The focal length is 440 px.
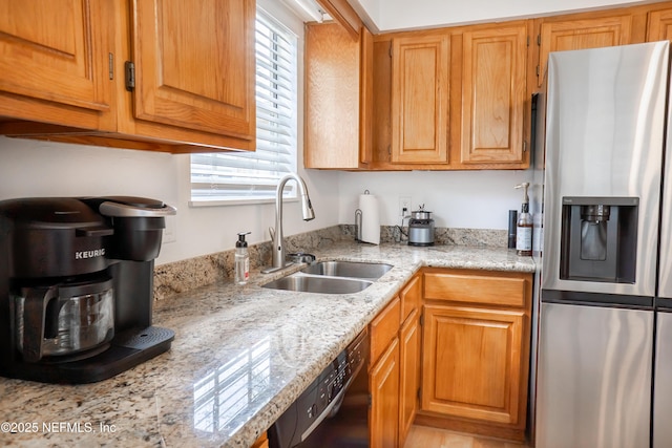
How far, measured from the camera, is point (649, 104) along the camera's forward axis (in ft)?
5.74

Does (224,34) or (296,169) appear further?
(296,169)

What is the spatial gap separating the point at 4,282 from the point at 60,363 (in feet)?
0.57

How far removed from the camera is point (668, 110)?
1.74 m

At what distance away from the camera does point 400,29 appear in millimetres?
2559

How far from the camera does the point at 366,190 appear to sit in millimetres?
3008

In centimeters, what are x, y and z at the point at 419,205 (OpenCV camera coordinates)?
(55, -13, 292)

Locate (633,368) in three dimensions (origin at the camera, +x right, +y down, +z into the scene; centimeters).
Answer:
(125, 61, 184)

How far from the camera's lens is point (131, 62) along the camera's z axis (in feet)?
2.87

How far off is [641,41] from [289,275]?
2.07 m

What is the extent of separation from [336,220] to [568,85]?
163 centimetres

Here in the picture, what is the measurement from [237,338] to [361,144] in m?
1.62

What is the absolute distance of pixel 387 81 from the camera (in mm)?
2609

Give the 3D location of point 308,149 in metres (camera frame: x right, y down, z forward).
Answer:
(-0.16, -0.43, 2.52)

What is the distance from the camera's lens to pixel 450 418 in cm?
235

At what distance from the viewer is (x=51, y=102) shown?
73cm

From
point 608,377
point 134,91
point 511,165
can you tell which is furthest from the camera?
point 511,165

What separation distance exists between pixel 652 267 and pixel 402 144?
4.49 ft

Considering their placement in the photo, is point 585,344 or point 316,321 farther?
point 585,344

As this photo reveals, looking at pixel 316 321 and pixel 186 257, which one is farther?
pixel 186 257

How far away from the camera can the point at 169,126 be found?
99 centimetres

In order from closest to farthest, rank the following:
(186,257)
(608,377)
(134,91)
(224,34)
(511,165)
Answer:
(134,91) < (224,34) < (186,257) < (608,377) < (511,165)

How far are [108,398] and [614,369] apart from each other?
195 cm
